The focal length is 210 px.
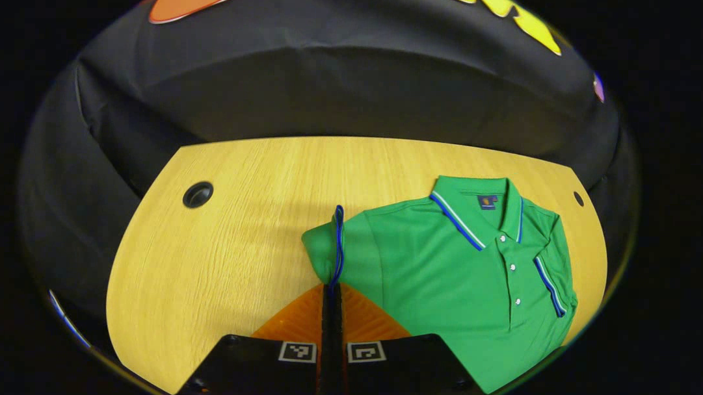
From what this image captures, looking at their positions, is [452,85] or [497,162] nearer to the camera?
[452,85]

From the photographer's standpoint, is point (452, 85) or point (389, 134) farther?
point (389, 134)

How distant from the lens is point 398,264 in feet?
0.608

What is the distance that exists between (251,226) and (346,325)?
0.557 ft

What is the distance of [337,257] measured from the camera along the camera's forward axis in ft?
0.578

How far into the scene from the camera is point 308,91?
0.261m

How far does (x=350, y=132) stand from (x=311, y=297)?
0.288 metres

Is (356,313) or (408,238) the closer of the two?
(356,313)

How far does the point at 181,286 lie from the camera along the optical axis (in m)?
0.147

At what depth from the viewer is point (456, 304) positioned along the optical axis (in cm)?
15.6

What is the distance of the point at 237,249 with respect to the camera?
0.189 meters

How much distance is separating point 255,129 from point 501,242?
0.409 metres

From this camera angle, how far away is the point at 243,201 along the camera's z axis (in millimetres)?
233

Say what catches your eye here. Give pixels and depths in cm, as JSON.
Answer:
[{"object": "table", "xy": [213, 251], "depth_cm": 18.4}, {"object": "green shirt", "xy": [467, 271], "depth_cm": 17.9}]

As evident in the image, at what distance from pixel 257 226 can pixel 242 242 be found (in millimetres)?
27

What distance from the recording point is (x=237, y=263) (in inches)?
7.04

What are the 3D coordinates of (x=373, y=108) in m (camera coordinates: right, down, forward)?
(0.036, -0.154, 0.289)

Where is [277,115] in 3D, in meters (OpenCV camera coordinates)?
(-0.114, -0.149, 0.291)
